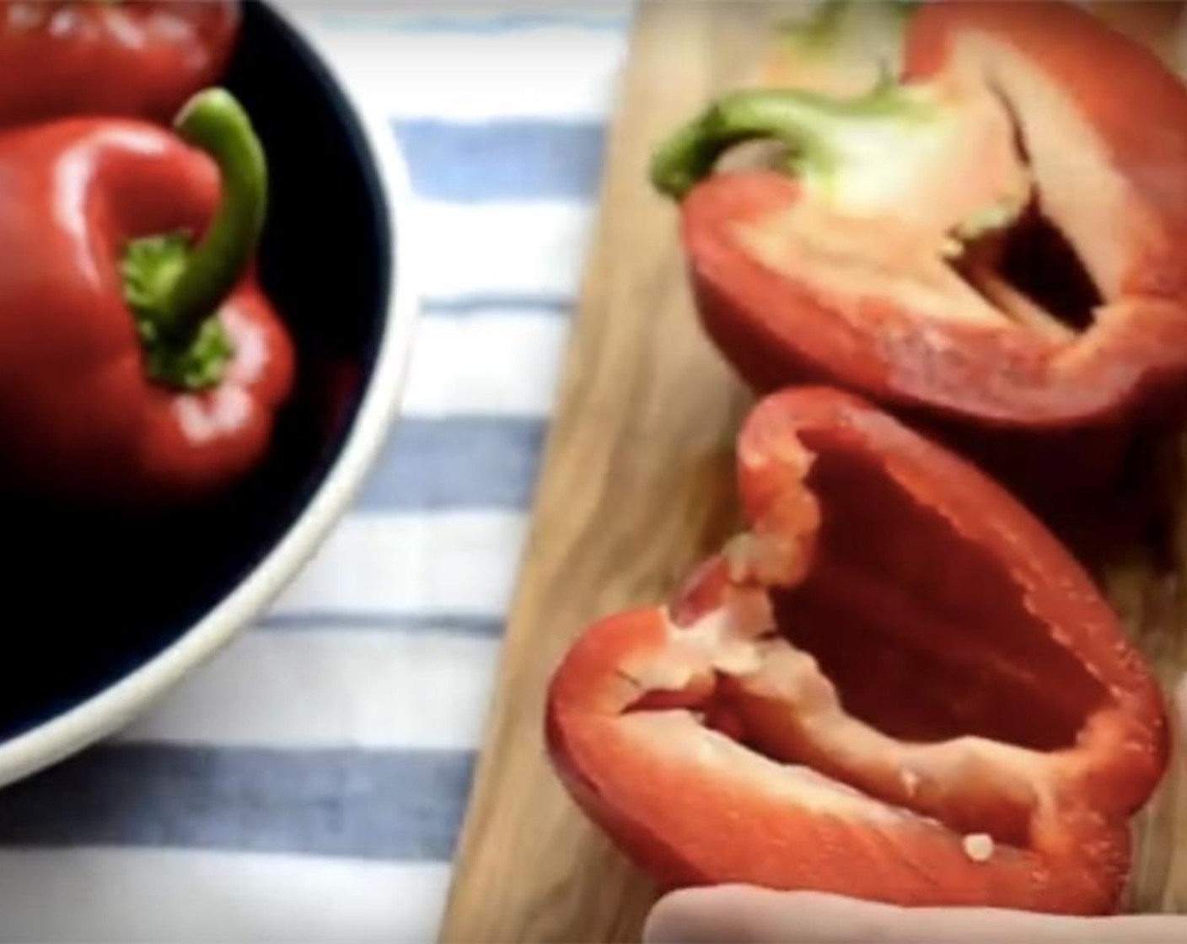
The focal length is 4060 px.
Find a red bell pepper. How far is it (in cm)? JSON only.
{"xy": [869, 691], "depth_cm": 59.9}
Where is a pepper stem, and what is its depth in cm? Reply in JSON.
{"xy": [208, 266], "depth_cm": 60.9}
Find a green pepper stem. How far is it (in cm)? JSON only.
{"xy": [776, 124], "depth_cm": 64.4}
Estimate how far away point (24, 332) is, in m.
0.603
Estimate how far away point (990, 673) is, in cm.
59.1
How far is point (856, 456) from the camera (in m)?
0.597
